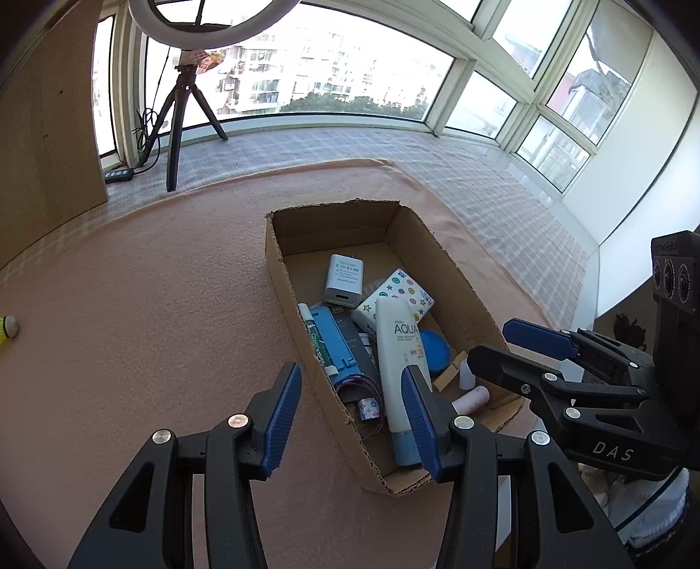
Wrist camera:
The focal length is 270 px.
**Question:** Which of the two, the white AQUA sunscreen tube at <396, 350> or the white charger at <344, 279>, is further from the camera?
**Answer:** The white charger.

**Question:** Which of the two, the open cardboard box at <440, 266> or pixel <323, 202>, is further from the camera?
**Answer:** Pixel <323, 202>.

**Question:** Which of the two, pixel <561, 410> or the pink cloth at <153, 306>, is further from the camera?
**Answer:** The pink cloth at <153, 306>.

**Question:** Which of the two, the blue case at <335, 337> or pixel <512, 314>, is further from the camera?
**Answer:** Pixel <512, 314>.

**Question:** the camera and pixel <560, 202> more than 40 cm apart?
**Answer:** Yep.

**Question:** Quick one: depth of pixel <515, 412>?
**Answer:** About 186 mm.

